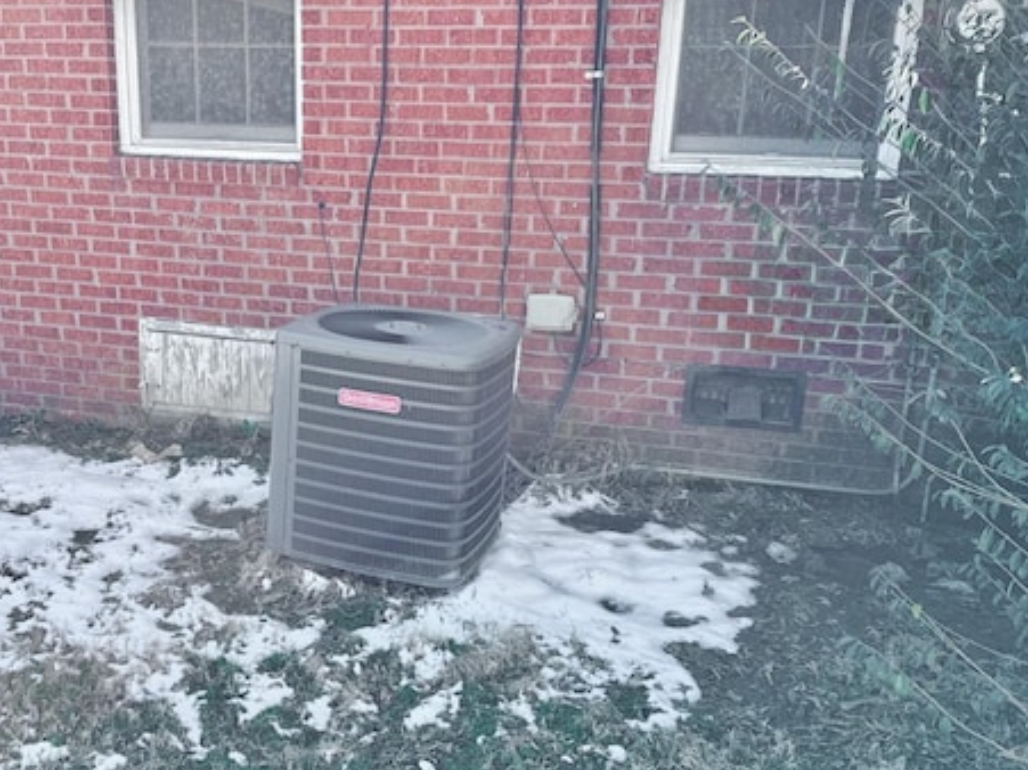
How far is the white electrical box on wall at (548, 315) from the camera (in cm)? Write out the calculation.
Edges: (525, 313), (578, 313)
Actual size ≈ 24.1 cm
Size in pixels = 578 − 525 = 53 px
Focal length ≈ 990 px
Distance = focal length × actual size ÷ size in pixels = 990 × 24.1 ÷ 53 = 450.2 cm
